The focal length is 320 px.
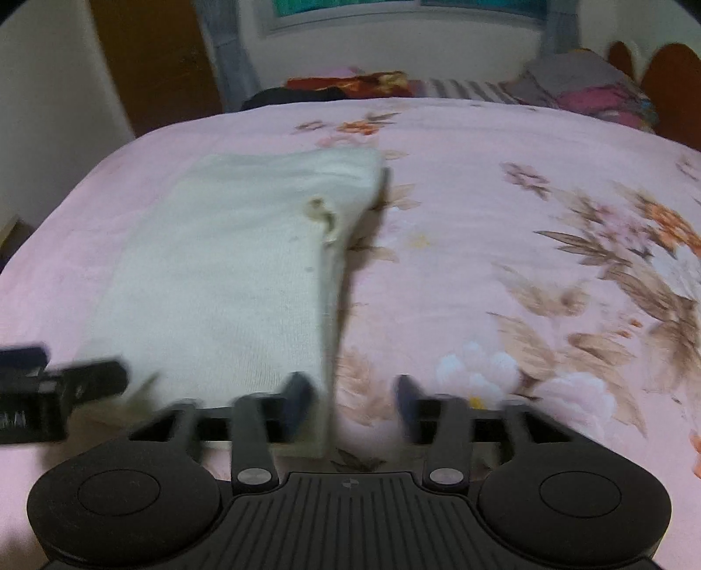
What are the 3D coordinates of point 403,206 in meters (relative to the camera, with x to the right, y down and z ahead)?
(0.042, -0.071, 0.231)

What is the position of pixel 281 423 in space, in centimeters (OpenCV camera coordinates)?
(-1.9, 3.5, 8.8)

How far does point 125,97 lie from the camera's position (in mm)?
1522

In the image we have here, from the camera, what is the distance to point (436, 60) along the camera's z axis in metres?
1.363

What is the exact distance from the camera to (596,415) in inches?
4.53

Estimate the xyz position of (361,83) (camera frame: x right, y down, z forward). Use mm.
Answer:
(62, -899, 1115)

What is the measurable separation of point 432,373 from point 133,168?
488mm

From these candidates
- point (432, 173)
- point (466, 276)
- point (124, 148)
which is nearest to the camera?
point (466, 276)

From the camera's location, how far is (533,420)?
0.073 meters

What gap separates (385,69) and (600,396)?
187.6cm

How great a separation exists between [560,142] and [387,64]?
1584mm

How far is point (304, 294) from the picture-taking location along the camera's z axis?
0.487ft

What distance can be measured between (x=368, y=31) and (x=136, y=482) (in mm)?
1941

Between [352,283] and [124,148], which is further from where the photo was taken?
[124,148]

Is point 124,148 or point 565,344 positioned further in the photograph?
point 124,148

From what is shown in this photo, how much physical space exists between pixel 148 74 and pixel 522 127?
2251mm

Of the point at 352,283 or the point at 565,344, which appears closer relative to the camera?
the point at 565,344

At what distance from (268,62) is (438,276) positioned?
6.279ft

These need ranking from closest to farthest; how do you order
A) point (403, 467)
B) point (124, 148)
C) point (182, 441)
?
1. point (182, 441)
2. point (403, 467)
3. point (124, 148)

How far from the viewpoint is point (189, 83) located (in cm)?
150.8

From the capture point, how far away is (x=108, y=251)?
0.249 meters

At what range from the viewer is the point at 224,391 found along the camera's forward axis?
4.98 inches

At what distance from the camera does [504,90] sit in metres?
1.259
